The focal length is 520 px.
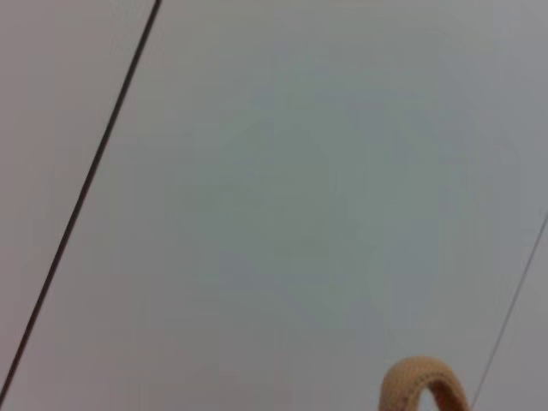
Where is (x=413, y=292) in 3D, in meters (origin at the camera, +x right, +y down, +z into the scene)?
(0.108, 0.063, 0.387)

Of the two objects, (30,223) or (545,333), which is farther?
(545,333)

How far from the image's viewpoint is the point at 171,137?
298 millimetres

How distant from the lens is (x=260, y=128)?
0.319 m

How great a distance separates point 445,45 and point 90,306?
0.949 feet

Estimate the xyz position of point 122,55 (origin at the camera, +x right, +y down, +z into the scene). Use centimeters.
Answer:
(-7.8, -8.2, 28.1)

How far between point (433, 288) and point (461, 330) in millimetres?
49

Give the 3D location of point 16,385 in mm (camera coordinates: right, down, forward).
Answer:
(-137, 97, 288)

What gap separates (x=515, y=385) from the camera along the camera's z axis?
448 millimetres

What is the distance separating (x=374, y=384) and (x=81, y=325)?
0.212m

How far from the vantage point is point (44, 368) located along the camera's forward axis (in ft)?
0.965

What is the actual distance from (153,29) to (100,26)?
28 mm

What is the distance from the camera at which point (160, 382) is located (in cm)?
31.9

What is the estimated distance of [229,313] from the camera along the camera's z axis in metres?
0.328

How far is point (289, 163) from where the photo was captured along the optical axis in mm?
329

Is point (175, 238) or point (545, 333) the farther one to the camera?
point (545, 333)

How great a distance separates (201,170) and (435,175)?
0.176m

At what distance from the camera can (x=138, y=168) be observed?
292 millimetres

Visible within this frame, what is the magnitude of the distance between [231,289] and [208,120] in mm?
105

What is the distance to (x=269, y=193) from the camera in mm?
326
